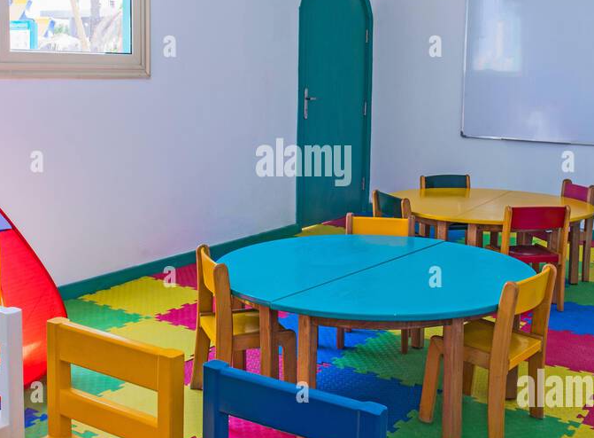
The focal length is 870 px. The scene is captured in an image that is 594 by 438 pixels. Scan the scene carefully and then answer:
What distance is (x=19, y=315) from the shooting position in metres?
2.09

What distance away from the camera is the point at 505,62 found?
7.33 m

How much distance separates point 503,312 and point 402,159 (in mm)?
5055

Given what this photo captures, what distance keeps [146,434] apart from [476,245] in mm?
3087

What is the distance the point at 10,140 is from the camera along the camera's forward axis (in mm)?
4607

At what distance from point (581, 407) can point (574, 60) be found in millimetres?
4139

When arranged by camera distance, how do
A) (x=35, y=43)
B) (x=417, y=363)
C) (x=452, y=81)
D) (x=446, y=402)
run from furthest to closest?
(x=452, y=81) > (x=35, y=43) > (x=417, y=363) > (x=446, y=402)

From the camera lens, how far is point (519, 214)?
451 centimetres

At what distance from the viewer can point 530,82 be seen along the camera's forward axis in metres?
7.24

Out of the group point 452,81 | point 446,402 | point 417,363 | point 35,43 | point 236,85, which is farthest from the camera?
point 452,81

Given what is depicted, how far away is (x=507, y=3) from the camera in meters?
7.24

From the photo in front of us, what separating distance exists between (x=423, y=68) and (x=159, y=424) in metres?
6.29

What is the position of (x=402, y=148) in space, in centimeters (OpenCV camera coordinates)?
(97, -65, 797)

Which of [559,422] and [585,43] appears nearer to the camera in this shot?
[559,422]

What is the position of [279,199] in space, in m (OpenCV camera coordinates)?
(-0.14, -0.15, 6.95)

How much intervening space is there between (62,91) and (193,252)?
1.60m

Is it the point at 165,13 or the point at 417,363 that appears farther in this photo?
the point at 165,13

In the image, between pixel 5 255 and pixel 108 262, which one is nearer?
pixel 5 255

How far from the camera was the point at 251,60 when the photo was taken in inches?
252

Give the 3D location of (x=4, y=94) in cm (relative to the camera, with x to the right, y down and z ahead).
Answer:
(-154, -66, 456)

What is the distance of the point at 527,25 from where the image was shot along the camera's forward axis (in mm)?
7168

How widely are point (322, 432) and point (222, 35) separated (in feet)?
15.7

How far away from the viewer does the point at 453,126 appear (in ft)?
25.2
